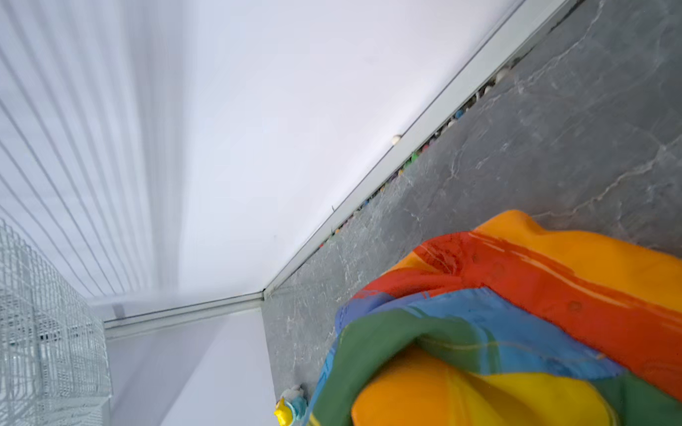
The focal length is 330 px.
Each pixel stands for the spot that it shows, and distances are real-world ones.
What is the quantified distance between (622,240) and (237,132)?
0.856 feet

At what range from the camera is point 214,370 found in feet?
2.639

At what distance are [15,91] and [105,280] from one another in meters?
0.389

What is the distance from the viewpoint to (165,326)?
80.4 centimetres

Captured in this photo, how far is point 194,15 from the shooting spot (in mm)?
184

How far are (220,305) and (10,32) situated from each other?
2.383 feet

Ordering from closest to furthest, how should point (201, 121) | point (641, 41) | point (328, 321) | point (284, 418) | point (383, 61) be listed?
point (641, 41) → point (383, 61) → point (201, 121) → point (328, 321) → point (284, 418)

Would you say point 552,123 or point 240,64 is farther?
point 240,64

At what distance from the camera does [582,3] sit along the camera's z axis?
149 mm

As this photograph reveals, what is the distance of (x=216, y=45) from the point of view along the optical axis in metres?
0.202

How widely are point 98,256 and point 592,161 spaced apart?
514 mm

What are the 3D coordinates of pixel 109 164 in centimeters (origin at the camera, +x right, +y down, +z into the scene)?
(-17.3, -3.4, 29.0)

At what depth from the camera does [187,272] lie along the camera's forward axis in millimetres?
590

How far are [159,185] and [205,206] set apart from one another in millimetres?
61

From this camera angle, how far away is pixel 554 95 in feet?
0.535

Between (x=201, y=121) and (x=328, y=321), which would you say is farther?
(x=328, y=321)

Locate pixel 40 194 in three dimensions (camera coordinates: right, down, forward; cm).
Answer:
(-23.4, -1.3, 30.9)

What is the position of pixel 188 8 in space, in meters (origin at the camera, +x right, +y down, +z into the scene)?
(-0.071, -0.093, 0.180)

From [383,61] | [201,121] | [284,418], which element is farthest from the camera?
[284,418]

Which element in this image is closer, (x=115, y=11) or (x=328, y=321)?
(x=115, y=11)

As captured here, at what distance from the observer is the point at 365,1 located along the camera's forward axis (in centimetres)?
18.6

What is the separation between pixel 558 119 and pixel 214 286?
686 millimetres

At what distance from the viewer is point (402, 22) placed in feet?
0.658
